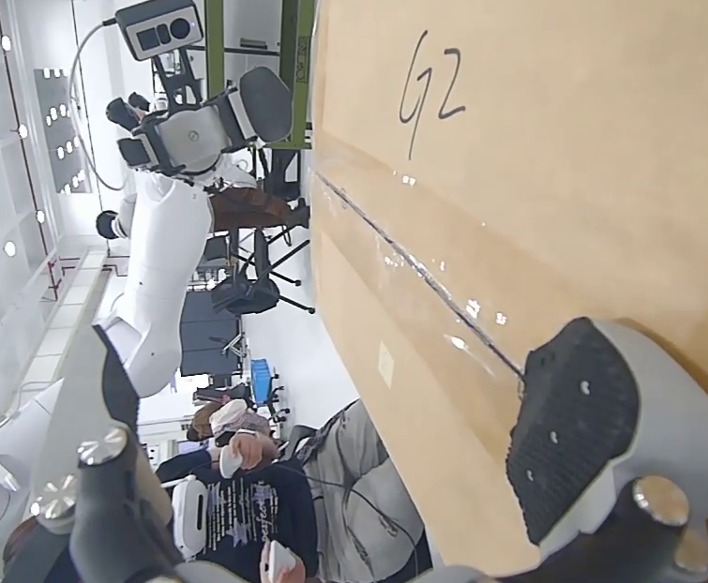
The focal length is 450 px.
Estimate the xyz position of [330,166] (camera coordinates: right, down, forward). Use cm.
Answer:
(-1.6, -8.1, 29.5)

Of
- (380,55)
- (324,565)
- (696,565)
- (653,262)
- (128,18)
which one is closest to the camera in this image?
(696,565)

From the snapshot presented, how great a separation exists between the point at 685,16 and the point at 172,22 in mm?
405

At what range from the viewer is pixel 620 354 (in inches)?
3.04

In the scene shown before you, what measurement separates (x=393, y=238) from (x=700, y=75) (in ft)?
0.459

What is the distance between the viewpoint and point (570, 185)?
4.25 inches

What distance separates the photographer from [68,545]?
7.2 cm

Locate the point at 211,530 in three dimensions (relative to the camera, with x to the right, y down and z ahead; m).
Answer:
(-0.328, 0.547, 0.987)

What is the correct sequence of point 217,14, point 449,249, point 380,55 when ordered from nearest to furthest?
point 449,249
point 380,55
point 217,14

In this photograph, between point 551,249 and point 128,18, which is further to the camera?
point 128,18

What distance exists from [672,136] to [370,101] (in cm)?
16.3

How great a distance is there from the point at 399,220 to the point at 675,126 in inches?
4.96

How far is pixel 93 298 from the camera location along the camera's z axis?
5855mm

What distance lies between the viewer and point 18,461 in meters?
0.480

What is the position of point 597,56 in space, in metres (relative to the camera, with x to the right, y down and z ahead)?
(0.054, -0.052, 0.097)

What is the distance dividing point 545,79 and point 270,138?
1.008 ft

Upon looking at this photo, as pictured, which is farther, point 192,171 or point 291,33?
point 291,33

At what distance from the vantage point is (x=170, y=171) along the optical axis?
394 millimetres

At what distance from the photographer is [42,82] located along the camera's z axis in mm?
5551

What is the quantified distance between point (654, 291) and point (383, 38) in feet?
0.555

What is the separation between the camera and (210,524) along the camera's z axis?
99.2 cm

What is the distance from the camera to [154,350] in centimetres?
60.5

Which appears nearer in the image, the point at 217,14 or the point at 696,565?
the point at 696,565
